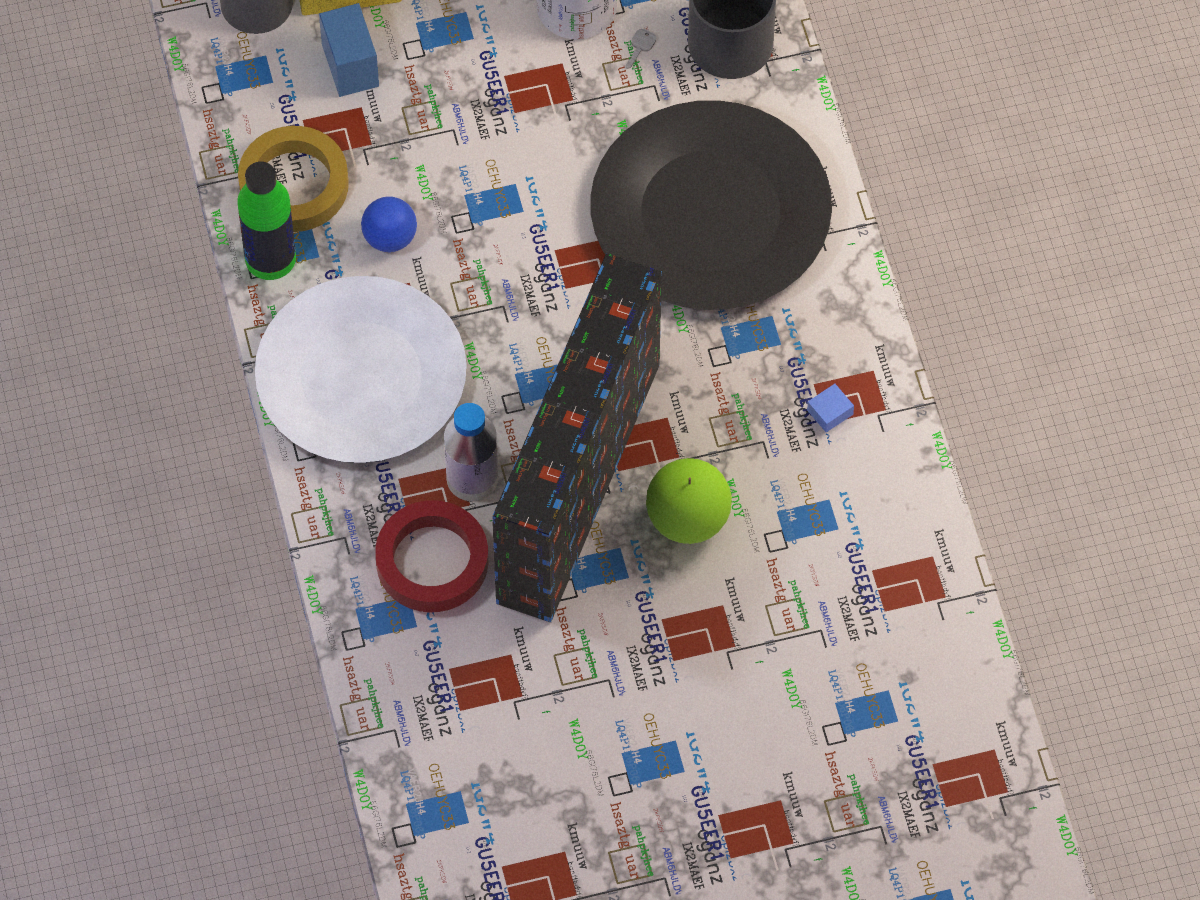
Question: From this vantage point, how far off is the box at pixel (x=577, y=438), in centimeters?
Answer: 463 centimetres.

Question: Need depth of the key at pixel (x=641, y=44) from the camera. In centimeters, please.
Answer: 505 centimetres.

Question: depth check: point (x=768, y=275) vs point (x=1112, y=182), which is farther
Answer: Point (x=1112, y=182).

Question: Tell me how far into the scene the plate at pixel (x=713, y=203) sits, measured from the camera. In centimeters, please.
Answer: 496 centimetres.

Question: From where this photo was taken, how far away is point (x=314, y=479), in centimeters?
Answer: 482 centimetres.

Question: In this picture, how far from the camera is point (x=419, y=394), in centimeters?
Answer: 486 centimetres.

Question: What's the depth of point (x=704, y=289) in this frame, in centimeters?
Answer: 491 centimetres.

